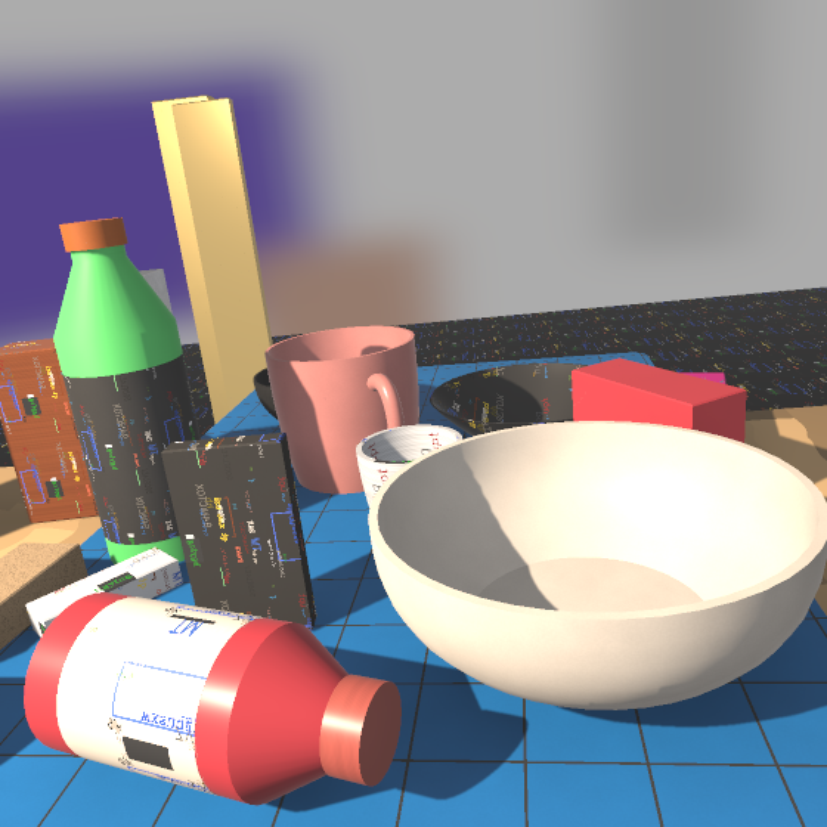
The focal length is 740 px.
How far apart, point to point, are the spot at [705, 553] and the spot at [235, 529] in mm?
205mm.
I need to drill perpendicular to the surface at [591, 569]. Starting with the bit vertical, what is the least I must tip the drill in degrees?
0°.
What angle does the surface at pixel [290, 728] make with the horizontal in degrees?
63°.
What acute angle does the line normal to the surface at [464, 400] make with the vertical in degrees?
44°.
